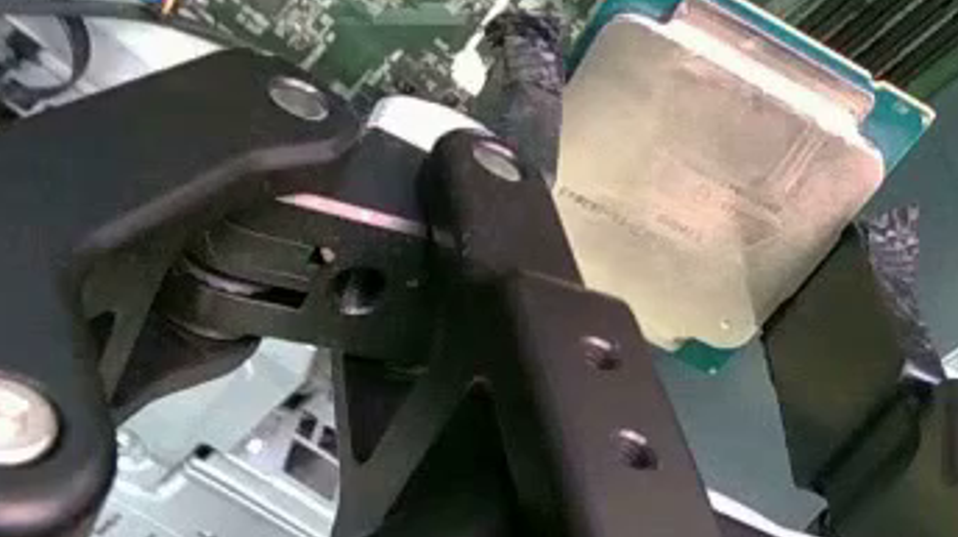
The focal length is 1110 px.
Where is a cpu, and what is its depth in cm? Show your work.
Position in the image: (711, 162)
Opposite edges: (563, 88), (828, 247)
Size in the image = √((828 − 563)² + (247 − 88)²) = 309 px
True size ≈ 4.2 cm
Depth = focal length × true size / size in the image = 1110 × 4.2 / 309 = 15.1 cm
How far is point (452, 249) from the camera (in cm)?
10.2
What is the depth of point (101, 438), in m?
0.064
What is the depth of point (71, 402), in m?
0.065
